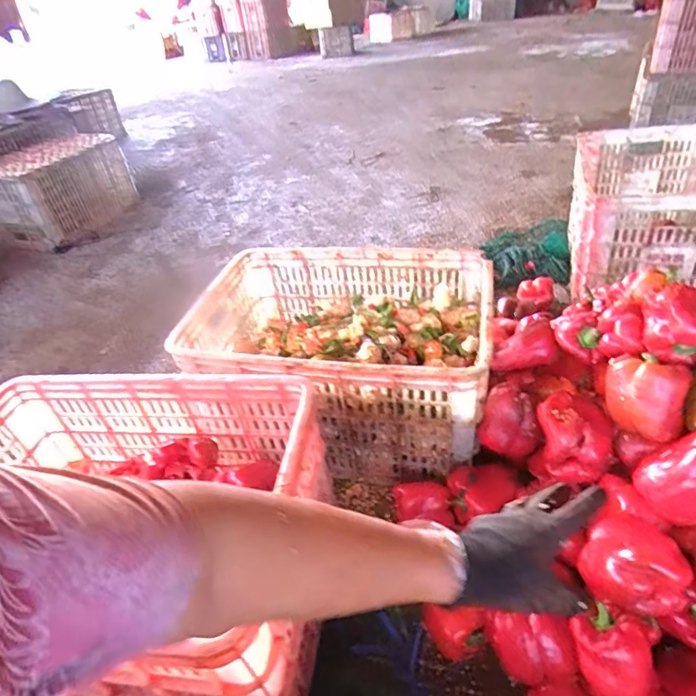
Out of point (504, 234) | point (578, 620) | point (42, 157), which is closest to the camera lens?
point (578, 620)

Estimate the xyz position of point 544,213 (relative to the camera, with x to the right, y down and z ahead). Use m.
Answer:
(0.672, -0.460, 1.644)

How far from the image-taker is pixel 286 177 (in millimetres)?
2197

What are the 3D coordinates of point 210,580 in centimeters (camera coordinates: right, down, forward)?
(-8.2, 13.8, 28.5)

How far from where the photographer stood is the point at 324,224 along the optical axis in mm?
1747

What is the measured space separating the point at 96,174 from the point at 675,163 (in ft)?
6.586

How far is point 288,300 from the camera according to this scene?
1.063 meters

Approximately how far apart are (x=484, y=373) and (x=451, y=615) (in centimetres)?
30.8

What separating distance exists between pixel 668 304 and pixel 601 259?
54.5 centimetres

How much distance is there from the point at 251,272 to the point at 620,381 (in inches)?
28.63

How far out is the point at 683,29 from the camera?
171.7cm

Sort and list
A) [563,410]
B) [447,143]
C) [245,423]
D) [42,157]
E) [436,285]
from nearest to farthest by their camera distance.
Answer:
[563,410] → [245,423] → [436,285] → [42,157] → [447,143]

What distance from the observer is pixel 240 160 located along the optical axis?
7.818 feet

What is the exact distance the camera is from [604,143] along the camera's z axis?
4.429 feet

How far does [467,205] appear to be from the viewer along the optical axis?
1.712 metres

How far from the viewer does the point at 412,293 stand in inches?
37.86

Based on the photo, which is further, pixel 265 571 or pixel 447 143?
pixel 447 143

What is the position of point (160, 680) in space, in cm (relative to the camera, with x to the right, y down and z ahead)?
(-19.0, 33.8, 48.9)

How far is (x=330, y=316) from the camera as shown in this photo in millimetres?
963

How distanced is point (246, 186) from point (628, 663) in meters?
2.086

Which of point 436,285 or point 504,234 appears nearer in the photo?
point 436,285

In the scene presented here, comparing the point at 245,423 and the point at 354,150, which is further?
the point at 354,150

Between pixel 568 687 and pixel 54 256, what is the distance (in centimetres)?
198.2
